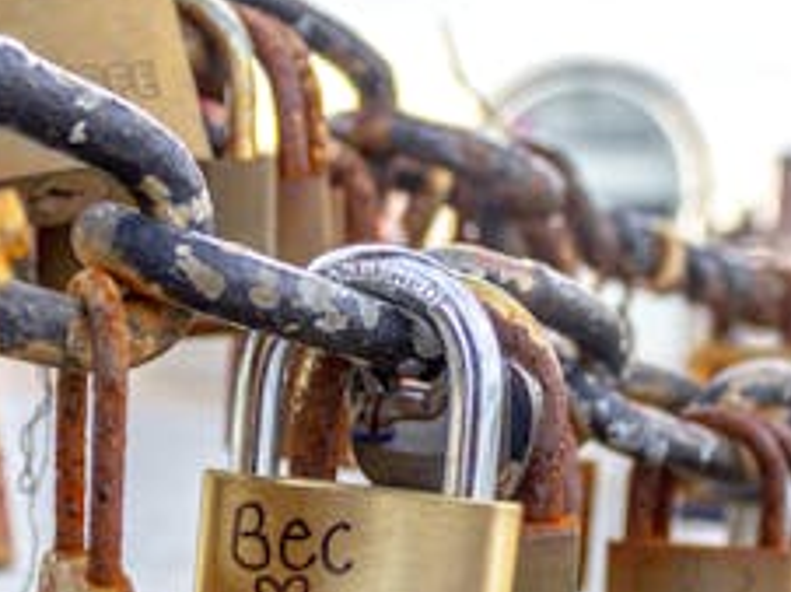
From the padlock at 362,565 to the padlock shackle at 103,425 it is 48mm.
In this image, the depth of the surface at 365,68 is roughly 435mm.
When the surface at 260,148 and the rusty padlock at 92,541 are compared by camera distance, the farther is the surface at 260,148.
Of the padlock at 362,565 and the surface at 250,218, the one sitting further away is the surface at 250,218.
